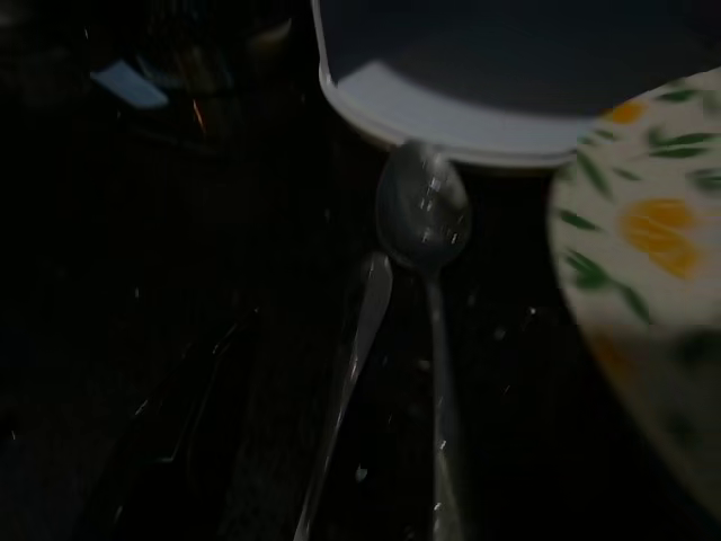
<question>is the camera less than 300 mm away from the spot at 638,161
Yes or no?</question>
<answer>Yes.</answer>
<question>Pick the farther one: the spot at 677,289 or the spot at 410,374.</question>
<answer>The spot at 410,374.</answer>
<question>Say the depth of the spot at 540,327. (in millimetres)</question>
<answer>164 mm.</answer>
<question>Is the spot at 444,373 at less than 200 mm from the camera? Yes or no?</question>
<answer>Yes.</answer>
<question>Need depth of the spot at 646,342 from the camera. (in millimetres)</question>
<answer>98 mm.</answer>
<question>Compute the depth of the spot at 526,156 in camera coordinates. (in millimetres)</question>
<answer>200 mm.</answer>
